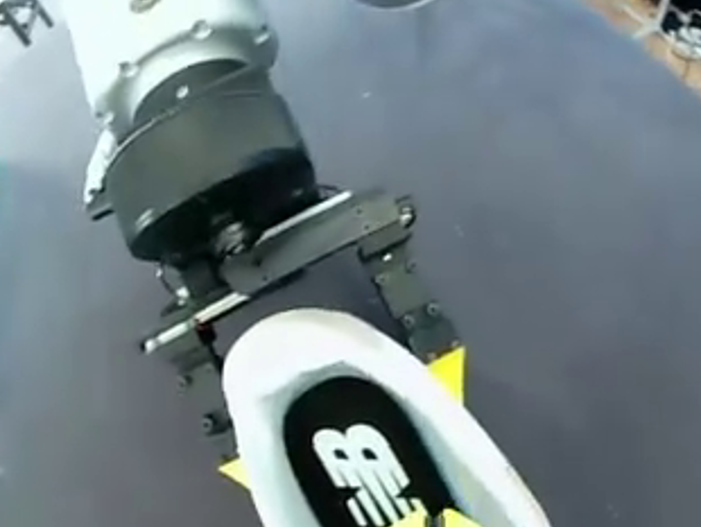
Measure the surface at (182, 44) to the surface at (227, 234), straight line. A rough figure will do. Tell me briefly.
Just about 9 cm.
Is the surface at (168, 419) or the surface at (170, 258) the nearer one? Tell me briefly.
the surface at (170, 258)
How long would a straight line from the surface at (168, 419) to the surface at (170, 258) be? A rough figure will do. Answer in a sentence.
It comes to 14 cm.
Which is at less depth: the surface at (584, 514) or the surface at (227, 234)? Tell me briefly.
Closer: the surface at (227, 234)
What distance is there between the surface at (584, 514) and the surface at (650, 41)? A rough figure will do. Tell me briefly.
Just about 178 cm.
